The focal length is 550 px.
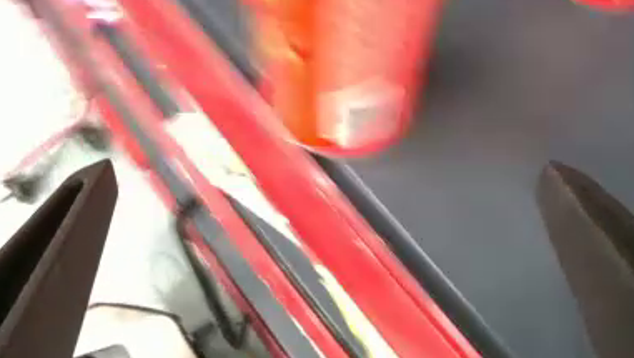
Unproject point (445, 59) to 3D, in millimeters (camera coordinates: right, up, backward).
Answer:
(60, 56, -264)

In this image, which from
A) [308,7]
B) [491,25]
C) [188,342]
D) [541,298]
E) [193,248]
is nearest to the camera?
[308,7]

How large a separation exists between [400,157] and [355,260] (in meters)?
0.049

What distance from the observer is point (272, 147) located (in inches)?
9.70

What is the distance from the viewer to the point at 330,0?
0.526ft

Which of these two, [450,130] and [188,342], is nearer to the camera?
[450,130]

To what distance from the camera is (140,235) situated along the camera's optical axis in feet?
4.097

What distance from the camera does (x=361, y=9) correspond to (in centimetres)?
16.1

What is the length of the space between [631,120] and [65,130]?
133.3 centimetres

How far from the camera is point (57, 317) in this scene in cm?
9.0

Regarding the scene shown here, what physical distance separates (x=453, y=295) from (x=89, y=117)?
1.282 metres

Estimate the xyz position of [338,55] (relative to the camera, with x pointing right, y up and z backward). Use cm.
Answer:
(0.6, 4.0, -17.9)

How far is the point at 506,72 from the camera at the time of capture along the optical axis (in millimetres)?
260

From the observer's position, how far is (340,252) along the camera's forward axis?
0.765ft

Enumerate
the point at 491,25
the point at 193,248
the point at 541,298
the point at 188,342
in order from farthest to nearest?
the point at 193,248
the point at 188,342
the point at 491,25
the point at 541,298

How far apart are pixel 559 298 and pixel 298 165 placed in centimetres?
11.6

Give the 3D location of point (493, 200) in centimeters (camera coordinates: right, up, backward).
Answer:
(7.2, -0.9, -23.0)

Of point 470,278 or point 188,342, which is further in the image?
point 188,342

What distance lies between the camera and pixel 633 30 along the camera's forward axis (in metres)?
0.268

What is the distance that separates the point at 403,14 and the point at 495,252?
105 mm

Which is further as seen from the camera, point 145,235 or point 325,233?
point 145,235

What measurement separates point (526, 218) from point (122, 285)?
1.142 meters

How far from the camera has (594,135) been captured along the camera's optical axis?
244 mm
